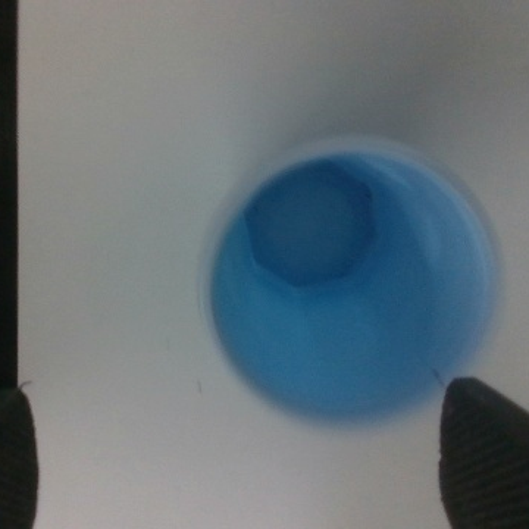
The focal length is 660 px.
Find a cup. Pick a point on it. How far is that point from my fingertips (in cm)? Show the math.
Where the fingertips would meet: pixel (242, 427), depth ≈ 11.9 cm
Cup: pixel (354, 279), depth ≈ 22.6 cm
Ahead = object depth − fingertip depth = 22.6 − 11.9 = 10.7 cm
Right of the fingertips ≈ 4.2 cm
Down from the fingertips ≈ -2.4 cm
Total distance = √(ahead² + right² + down²) = √(10.7² + 4.2² + (-2.4)²) = 11.7 cm
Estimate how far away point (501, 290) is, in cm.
23.7
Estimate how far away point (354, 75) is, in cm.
22.0
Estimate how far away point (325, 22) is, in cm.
21.6
